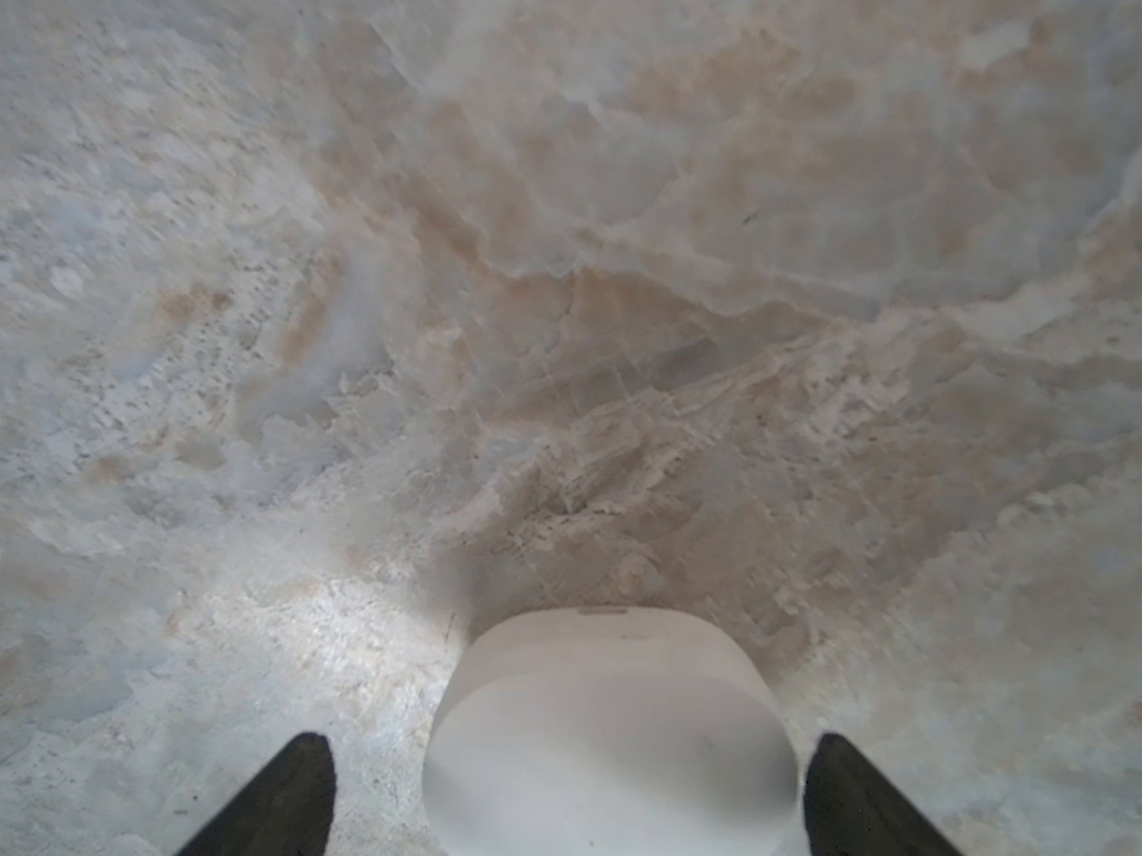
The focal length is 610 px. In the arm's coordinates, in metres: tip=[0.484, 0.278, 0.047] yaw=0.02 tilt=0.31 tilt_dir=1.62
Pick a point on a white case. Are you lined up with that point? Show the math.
White case: pixel (608, 765)
Spot straight below the gripper: (563, 761)
Error right in the image: about 0.007 m
Error up in the image: about 0.002 m
Image right, in the arm's axes = (cos(yaw), sin(yaw)) = (cos(0.02), sin(0.02)) = (1.000, 0.020)
Image up, in the arm's axes = (-sin(yaw), cos(yaw)) = (-0.020, 1.000)
Move = error right * image right + error up * image up = 0.007 * (1.000, 0.020) + 0.002 * (-0.020, 1.000) = (0.007, 0.002) m
New position = tip + move = (0.484, 0.278) + (0.007, 0.002) = (0.491, 0.280) m
Distance to move = sqrt(0.007^2 + 0.002^2) = 0.007 m
Lined up (within 0.02 m)? 0.007 < 0.02, so yes
